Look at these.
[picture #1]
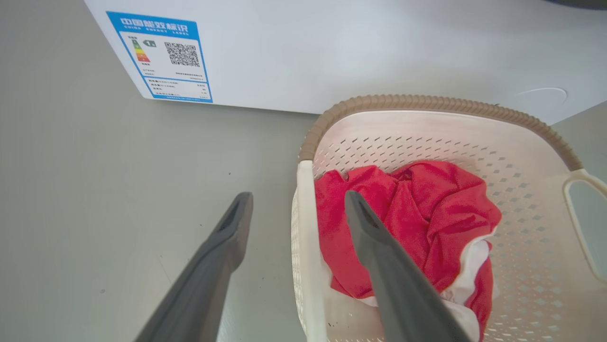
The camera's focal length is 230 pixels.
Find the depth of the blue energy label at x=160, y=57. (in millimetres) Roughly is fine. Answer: Around 215 mm.
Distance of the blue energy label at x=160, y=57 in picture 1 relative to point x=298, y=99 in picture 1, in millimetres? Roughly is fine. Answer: Looks like 141 mm.
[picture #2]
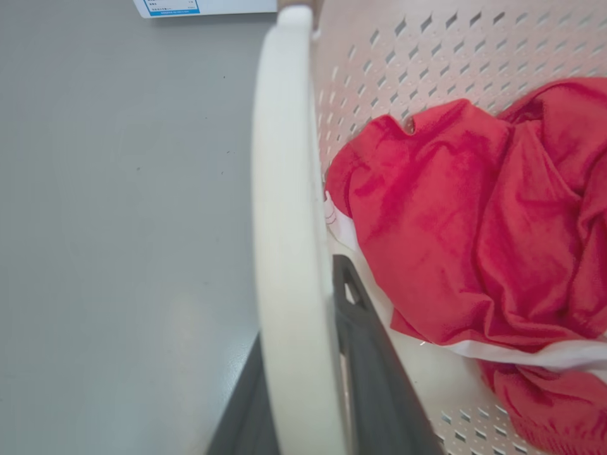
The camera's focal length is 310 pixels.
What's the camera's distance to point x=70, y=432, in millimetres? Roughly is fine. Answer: 315 mm.
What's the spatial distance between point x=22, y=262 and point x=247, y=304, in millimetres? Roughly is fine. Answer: They're about 251 mm apart.
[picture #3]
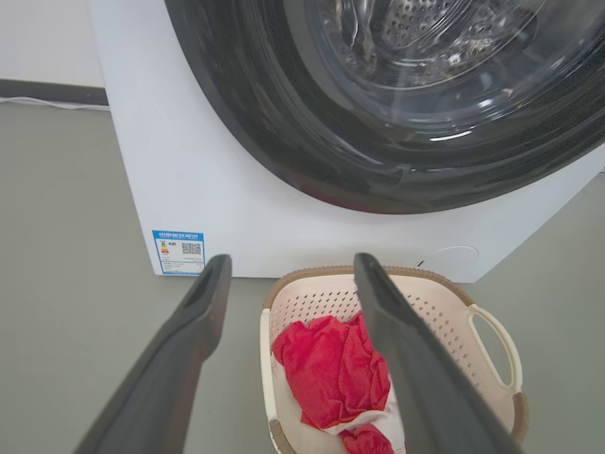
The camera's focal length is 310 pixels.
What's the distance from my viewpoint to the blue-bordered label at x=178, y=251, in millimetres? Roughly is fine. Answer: About 449 mm.
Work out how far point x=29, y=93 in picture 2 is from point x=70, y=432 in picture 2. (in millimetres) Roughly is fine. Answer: Straight line: 404 mm.
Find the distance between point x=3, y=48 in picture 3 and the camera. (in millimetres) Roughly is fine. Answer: It's roughly 881 mm from the lens.
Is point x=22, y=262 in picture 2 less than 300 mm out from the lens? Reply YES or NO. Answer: NO
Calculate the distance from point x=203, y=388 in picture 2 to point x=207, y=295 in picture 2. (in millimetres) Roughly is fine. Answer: Around 100 mm, point to point.
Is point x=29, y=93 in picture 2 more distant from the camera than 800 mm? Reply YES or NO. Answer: NO
